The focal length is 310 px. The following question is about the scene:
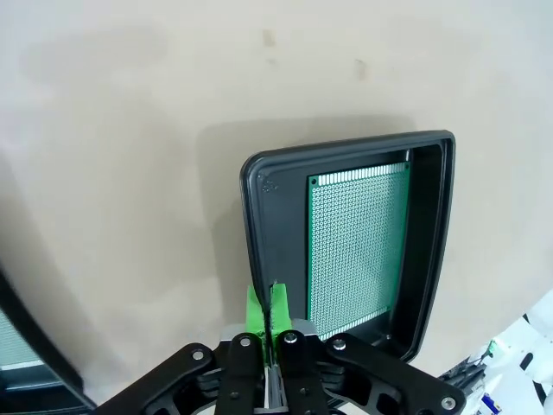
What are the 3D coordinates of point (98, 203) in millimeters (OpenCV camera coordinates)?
(-94, -4, 147)

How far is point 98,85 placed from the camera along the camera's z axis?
126 mm

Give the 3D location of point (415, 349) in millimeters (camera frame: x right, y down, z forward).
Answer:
(109, 107, 209)

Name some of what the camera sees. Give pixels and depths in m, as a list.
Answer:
- green BCB [359, 245]: 0.176 m

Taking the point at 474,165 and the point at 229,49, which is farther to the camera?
the point at 474,165

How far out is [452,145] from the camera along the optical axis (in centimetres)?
15.3

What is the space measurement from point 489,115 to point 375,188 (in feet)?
0.49

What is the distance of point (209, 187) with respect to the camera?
0.538ft

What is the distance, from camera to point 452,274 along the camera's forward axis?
27.1 centimetres

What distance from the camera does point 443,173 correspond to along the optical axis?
0.16m

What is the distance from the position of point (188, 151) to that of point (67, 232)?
0.08m

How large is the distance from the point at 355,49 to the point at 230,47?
0.238 ft

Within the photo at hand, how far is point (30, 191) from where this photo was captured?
131 millimetres

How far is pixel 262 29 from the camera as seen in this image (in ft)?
0.46

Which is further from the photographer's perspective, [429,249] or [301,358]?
[429,249]

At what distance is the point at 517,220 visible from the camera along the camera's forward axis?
0.29 m

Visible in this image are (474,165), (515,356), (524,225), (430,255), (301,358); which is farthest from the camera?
(515,356)

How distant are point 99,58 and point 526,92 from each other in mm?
352
